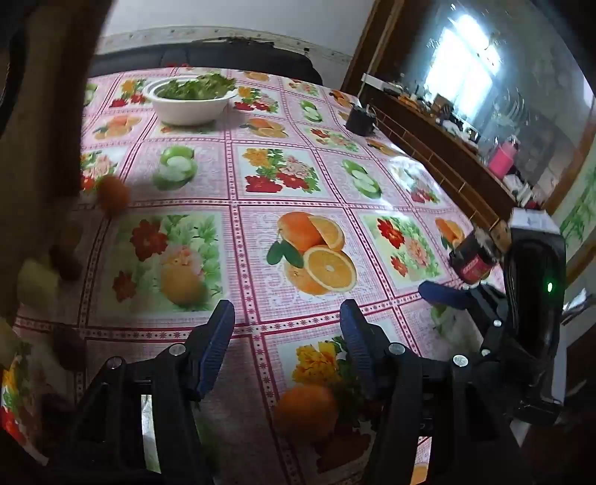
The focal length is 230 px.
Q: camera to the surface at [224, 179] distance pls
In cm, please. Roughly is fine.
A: 24cm
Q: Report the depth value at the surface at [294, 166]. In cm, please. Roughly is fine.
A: 29cm
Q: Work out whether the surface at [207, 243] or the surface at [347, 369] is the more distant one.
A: the surface at [207, 243]
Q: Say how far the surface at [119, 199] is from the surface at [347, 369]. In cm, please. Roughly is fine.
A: 25cm
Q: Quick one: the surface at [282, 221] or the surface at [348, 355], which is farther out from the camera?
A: the surface at [282, 221]
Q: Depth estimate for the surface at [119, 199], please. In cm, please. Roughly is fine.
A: 18cm
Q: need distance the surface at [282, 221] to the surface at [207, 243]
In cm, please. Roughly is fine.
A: 8cm
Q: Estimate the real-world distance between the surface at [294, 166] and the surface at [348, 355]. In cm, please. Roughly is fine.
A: 23cm
